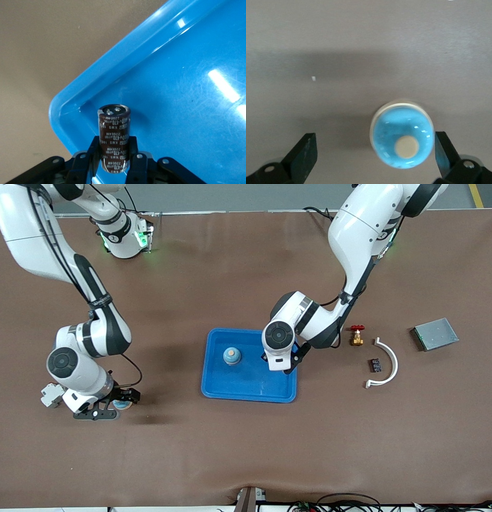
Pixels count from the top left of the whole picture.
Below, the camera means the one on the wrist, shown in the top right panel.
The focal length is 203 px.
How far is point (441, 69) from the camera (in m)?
0.213
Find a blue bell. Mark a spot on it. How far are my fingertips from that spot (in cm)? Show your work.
Where the fingertips would meet: at (375, 136), depth ≈ 16.4 cm
Blue bell: at (402, 134), depth ≈ 17.9 cm
Ahead = object depth - fingertip depth = 17.9 - 16.4 = 1.5 cm
Right of the fingertips ≈ 2.2 cm
Down from the fingertips ≈ 0.4 cm
Total distance = sqrt(ahead^2 + right^2 + down^2) = sqrt(1.5^2 + 2.2^2 + 0.4^2) = 2.7 cm
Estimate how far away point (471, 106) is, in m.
0.215
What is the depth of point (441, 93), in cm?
21.5
